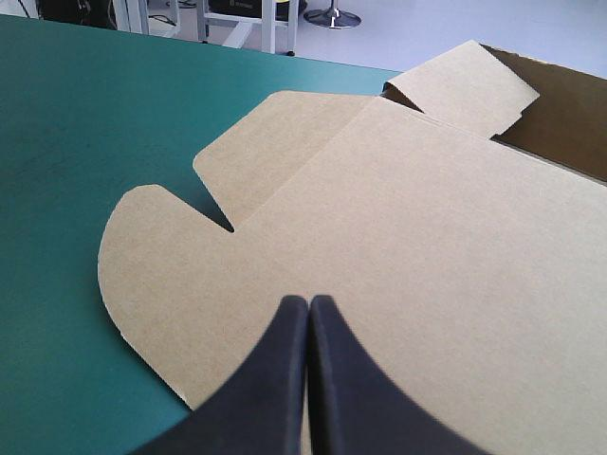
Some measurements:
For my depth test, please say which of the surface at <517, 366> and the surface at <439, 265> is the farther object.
The surface at <439, 265>
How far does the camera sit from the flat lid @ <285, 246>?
About 32.8 cm
